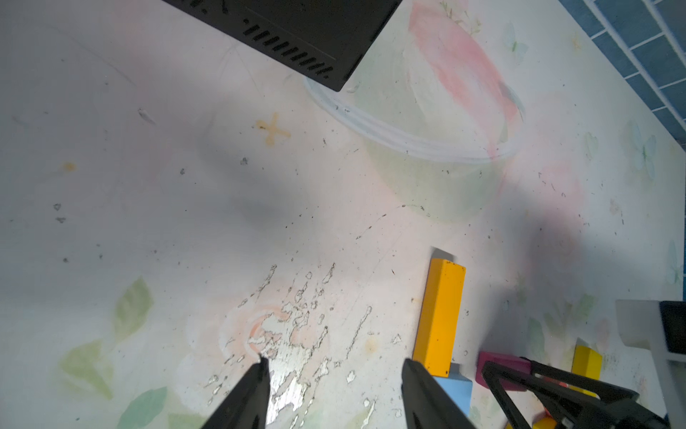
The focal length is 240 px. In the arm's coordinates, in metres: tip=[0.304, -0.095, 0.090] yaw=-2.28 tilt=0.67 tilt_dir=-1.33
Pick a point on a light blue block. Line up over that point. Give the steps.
Light blue block: pixel (456, 385)
Going straight down, the gripper lands at: (289, 307)
Offset right in the picture ≈ 0.139 m
Offset up in the picture ≈ -0.072 m
Picture right, in the arm's axes = (cos(yaw), sin(yaw)) = (cos(-2.28), sin(-2.28)) = (-0.651, -0.759)
Picture up, in the arm's axes = (-sin(yaw), cos(yaw)) = (0.759, -0.651)
Move = offset right × picture right + offset up × picture up = 0.139 × (-0.651, -0.759) + (-0.072) × (0.759, -0.651) = (-0.145, -0.059) m
Target = tip + move = (0.304, -0.095) + (-0.145, -0.059) = (0.159, -0.154) m
Length of the move = √((-0.145)² + (-0.059)²) = 0.157 m
Already lined up (within 0.02 m)? 0.157 ≥ 0.02, so no
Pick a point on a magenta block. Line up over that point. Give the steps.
Magenta block: pixel (508, 361)
Going straight down, the gripper lands at: (289, 307)
Offset right in the picture ≈ 0.213 m
Offset up in the picture ≈ -0.068 m
Picture right, in the arm's axes = (cos(yaw), sin(yaw)) = (cos(-2.28), sin(-2.28)) = (-0.651, -0.759)
Picture up, in the arm's axes = (-sin(yaw), cos(yaw)) = (0.759, -0.651)
Move = offset right × picture right + offset up × picture up = 0.213 × (-0.651, -0.759) + (-0.068) × (0.759, -0.651) = (-0.190, -0.117) m
Target = tip + move = (0.304, -0.095) + (-0.190, -0.117) = (0.114, -0.212) m
Length of the move = √((-0.190)² + (-0.117)²) = 0.223 m
Already lined up (within 0.02 m)? 0.223 ≥ 0.02, so no
